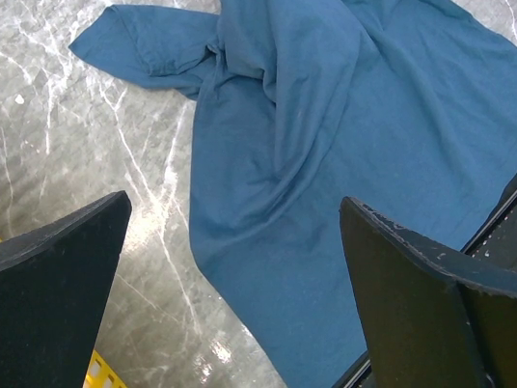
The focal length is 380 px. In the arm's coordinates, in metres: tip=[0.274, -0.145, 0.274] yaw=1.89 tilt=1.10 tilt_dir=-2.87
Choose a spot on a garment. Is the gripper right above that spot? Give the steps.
Garment: at (340, 79)
Spot straight below the gripper: (219, 227)
Error right in the picture ≈ 0.114 m
Error up in the picture ≈ 0.144 m
Picture right, in the arm's axes = (cos(yaw), sin(yaw)) = (cos(1.89), sin(1.89)) = (-0.314, 0.949)
Picture up, in the arm's axes = (-sin(yaw), cos(yaw)) = (-0.949, -0.314)
Move = error right * picture right + error up * picture up = 0.114 * (-0.314, 0.949) + 0.144 * (-0.949, -0.314) = (-0.172, 0.063) m
Goal = tip + move = (0.274, -0.145) + (-0.172, 0.063) = (0.102, -0.082) m
Length of the move = sqrt((-0.172)^2 + 0.063^2) = 0.183 m
Lined up (within 0.02 m)? 0.183 >= 0.02, so no
